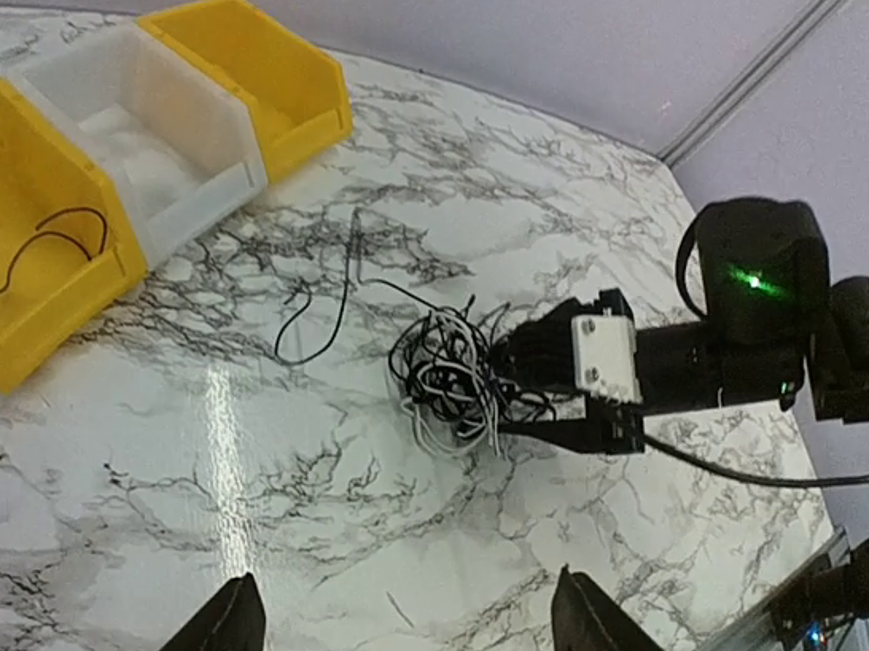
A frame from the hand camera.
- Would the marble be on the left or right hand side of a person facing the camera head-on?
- Right.
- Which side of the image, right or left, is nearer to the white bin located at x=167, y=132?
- Left.
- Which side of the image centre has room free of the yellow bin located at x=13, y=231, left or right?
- Right.
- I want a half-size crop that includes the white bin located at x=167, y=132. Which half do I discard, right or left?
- Right.
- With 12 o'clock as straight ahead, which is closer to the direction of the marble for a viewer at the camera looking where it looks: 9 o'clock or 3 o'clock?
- 9 o'clock.
